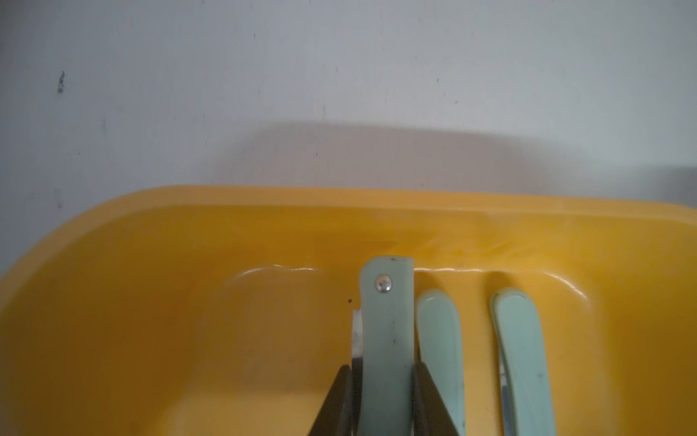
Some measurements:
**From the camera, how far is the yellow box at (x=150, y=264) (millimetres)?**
It's about 85 mm away.

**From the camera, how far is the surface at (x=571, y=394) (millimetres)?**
It's about 128 mm away.

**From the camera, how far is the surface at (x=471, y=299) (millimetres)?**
It's about 133 mm away.

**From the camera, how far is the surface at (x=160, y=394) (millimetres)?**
It's about 108 mm away.

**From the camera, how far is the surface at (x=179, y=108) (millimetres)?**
It's about 144 mm away.

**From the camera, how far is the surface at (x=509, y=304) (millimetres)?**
It's about 129 mm away.

